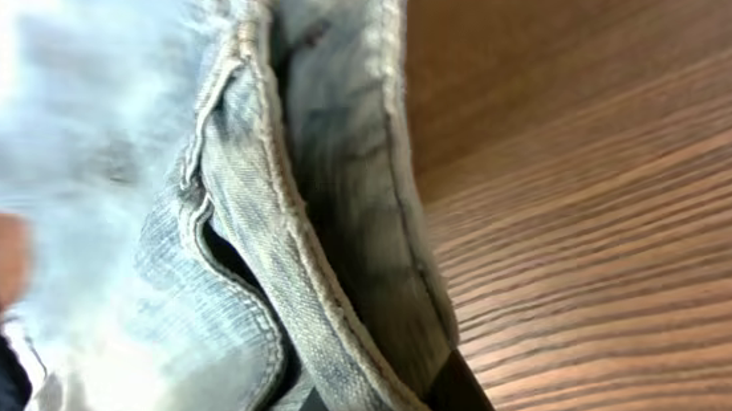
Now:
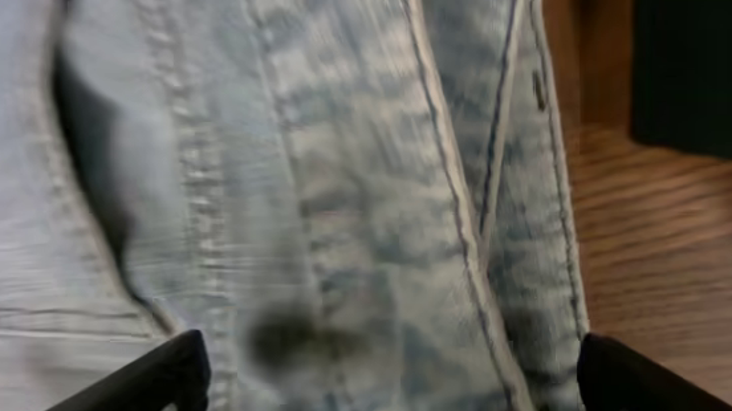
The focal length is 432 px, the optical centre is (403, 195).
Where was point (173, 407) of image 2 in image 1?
on the gripper
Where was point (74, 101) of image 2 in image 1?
out of view
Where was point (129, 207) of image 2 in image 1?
out of view
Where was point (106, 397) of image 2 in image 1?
on the gripper
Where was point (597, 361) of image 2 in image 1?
on the gripper
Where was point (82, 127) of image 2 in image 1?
out of view
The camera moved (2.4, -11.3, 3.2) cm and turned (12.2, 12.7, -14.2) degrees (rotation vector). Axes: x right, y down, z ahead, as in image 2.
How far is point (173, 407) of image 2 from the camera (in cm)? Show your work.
Same point in image 1: it moves with the camera, so can't triangulate
Depth by eye ≈ 8.0 cm
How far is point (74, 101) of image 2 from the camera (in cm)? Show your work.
Same point in image 1: out of view, so can't triangulate
Depth by eye ≈ 12.0 cm
